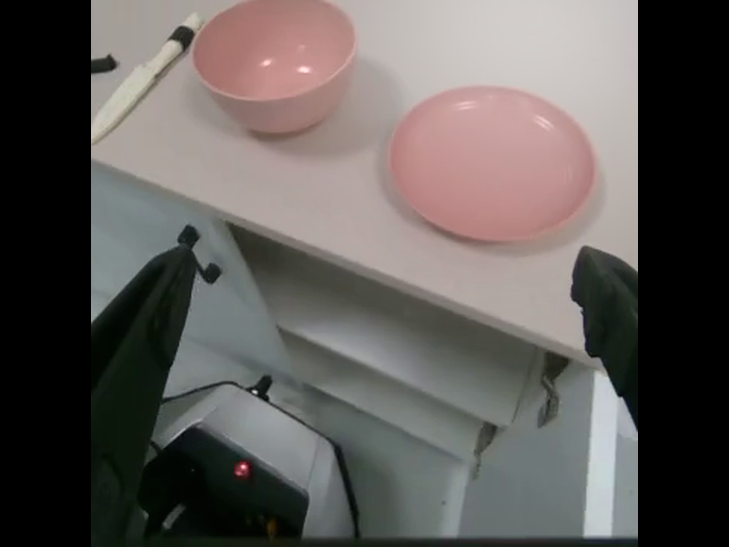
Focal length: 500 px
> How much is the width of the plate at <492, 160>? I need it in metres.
Around 0.166 m
